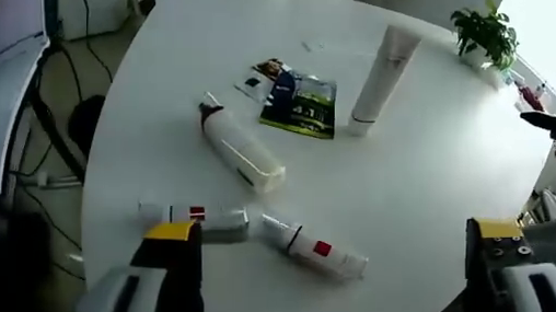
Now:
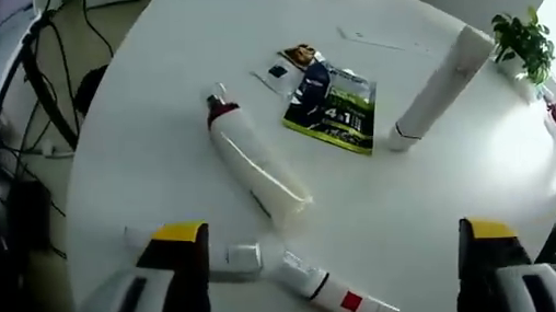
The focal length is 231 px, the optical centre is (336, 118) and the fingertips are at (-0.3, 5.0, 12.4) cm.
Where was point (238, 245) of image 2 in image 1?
[229, 211]
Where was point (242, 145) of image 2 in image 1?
[229, 137]
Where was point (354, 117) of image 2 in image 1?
[317, 112]
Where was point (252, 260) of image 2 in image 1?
[240, 219]
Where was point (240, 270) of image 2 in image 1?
[231, 227]
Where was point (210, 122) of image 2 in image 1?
[203, 122]
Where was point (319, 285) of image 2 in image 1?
[293, 233]
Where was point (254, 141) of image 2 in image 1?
[238, 133]
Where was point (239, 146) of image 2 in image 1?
[226, 138]
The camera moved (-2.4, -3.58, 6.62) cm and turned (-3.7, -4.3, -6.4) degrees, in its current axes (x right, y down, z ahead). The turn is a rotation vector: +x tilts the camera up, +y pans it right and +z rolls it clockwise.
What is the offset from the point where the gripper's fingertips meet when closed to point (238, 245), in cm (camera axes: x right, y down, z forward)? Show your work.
Match in image 1: (229, 211)
Lens distortion: too large to triangulate
Depth ≈ 15.4 cm
Right of the camera ≈ -7.9 cm
Down from the camera ≈ 10.3 cm
Offset = (right, down, depth) − fingertips = (-7.9, 10.3, 15.4) − (-0.3, 5.0, 12.4) = (-7.6, 5.3, 3.0) cm
Between the fingers? no
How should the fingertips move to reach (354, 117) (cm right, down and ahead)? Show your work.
Match in image 1: (317, 112)
Lens distortion: small
With the camera's turn undone = (317, 112) rotated by (3.7, 4.3, 6.4) degrees = (336, 96)
Parallax in y = 96 − 117 = -21 px
Pixels from centre = 96 − 118 = -22 px
Depth = (focal length × move down − pixels from centre × move ahead) ÷ parallax = (231 × (-3.58) − (-22) × 6.62) ÷ (-21) = (-826.98 − (-145.64)) ÷ (-21) = -681.34 ÷ (-21) = 32.4 cm
Right of the camera = (x − centre x) × depth ÷ focal length = (354 − 336) × 32.4 ÷ 231 = 2.5 cm
Down from the camera = (y − centre y) × depth ÷ focal length = (117 − 118) × 32.4 ÷ 231 = -0.1 cm
Offset = (right, down, depth) − fingertips = (2.5, -0.1, 32.4) − (-0.3, 5.0, 12.4) = (2.8, -5.1, 20.0) cm
Between the fingers? no
